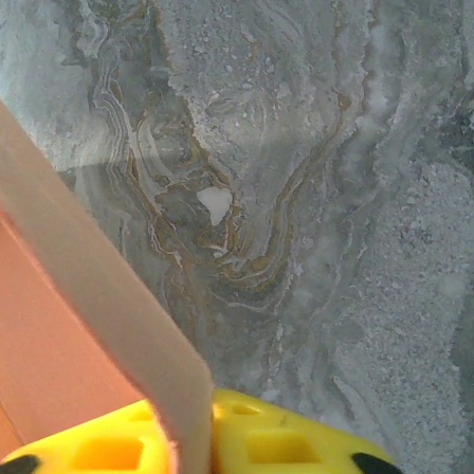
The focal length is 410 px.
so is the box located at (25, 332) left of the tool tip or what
Yes
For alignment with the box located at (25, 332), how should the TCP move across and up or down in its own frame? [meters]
Left by 0.086 meters and down by 0.056 meters
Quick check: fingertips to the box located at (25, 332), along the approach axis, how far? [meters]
Roughly 0.106 meters
